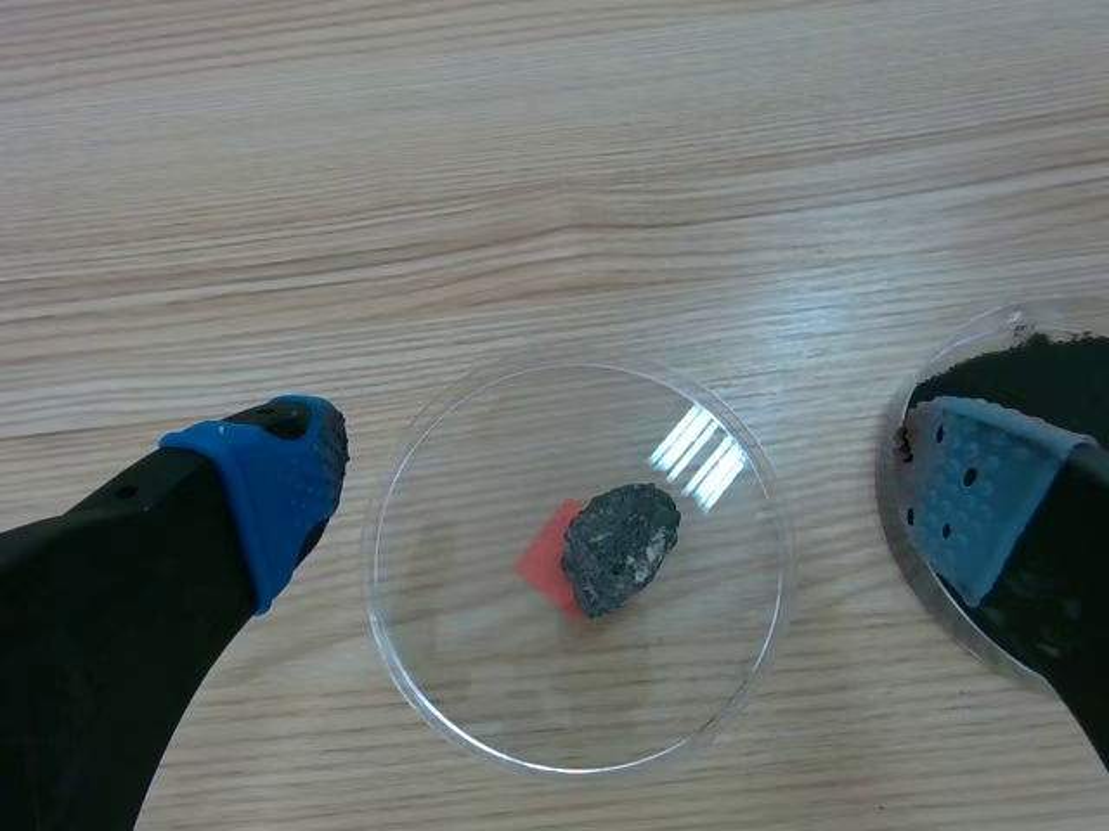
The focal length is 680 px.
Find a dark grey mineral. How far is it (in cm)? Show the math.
Position in the image: (621, 537)
Opposite edges: (574, 587), (668, 493)
Size in pixels = √((668 − 574)² + (587 − 493)²) = 133 px
Real size ≈ 3.0 cm
Depth = focal length × real size ÷ size in pixels = 680 × 3.0 ÷ 133 = 15.3 cm
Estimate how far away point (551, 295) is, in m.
0.182
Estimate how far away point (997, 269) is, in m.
0.180
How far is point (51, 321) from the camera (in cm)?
18.4
